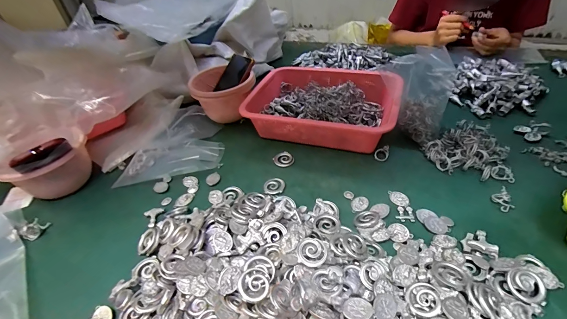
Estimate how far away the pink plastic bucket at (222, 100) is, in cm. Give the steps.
Opposite edges: (187, 84), (255, 83)
True span ≈ 15.8 cm
Span in pixels = sqrt((255 - 187)^2 + (84 - 83)^2) = 68 px
Focal length ≈ 290 px
Distance from the camera = focal length * true span / span in pixels = 290 * 15.8 / 68 = 67.4 cm
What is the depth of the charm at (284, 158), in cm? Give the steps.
Opposite edges: (274, 163), (292, 156)
True span ≈ 3.9 cm
Span in pixels = sqrt((292 - 274)^2 + (163 - 156)^2) = 19 px
Distance from the camera = focal length * true span / span in pixels = 290 * 3.9 / 19 = 59.5 cm
